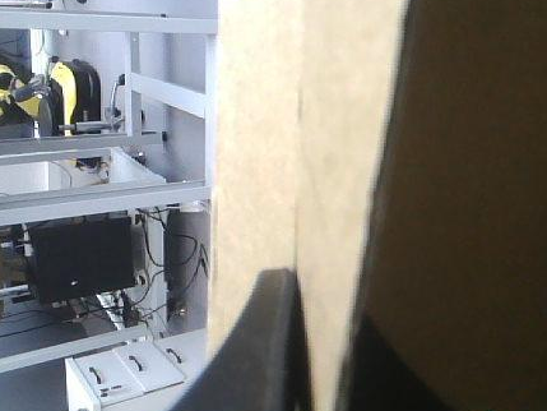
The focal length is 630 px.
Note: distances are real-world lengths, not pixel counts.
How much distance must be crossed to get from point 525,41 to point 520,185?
4.8 centimetres

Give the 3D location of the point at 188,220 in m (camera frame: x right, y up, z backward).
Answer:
(-0.349, -0.058, -2.612)

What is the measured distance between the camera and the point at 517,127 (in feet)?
0.633

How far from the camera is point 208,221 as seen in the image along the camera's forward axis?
2.460 metres

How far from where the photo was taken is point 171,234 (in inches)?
108.86

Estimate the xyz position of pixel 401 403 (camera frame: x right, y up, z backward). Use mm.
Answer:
(15, -23, -76)

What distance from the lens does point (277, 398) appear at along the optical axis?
0.079m

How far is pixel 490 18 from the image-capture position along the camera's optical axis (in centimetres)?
17.3

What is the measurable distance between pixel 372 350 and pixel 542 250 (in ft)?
0.495

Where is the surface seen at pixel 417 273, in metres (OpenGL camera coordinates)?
(0.044, -0.021, -0.194)

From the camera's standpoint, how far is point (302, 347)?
3.73 inches

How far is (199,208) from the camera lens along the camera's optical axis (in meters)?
2.505

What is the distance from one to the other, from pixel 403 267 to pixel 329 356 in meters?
0.109

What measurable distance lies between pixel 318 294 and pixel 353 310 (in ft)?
0.040

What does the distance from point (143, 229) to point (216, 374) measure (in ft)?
8.513

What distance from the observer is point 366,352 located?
0.288 ft

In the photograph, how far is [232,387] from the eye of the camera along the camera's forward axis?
0.082 m
